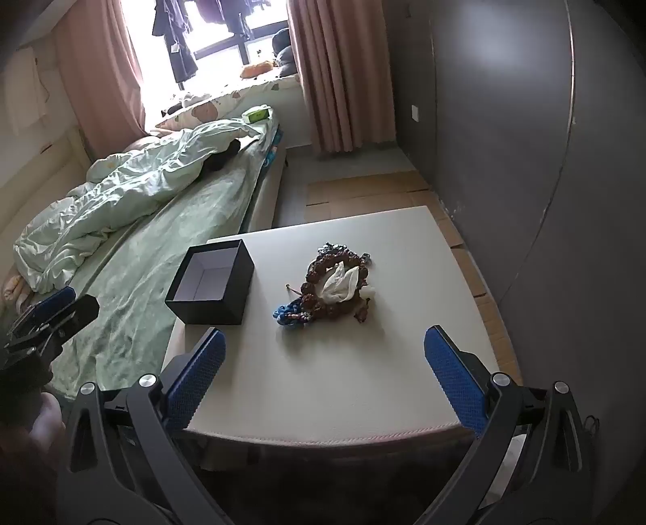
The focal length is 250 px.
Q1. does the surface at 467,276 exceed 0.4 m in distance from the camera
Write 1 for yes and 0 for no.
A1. 1

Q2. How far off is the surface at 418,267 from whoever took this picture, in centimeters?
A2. 34.1 cm or so.

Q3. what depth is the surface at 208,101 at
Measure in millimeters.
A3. It's 1421 mm away.

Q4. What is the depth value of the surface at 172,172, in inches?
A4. The depth is 27.3 in.

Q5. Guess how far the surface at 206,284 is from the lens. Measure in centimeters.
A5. Looks like 38.7 cm.

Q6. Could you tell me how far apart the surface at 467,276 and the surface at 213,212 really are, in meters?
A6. Somewhere around 0.877 m.

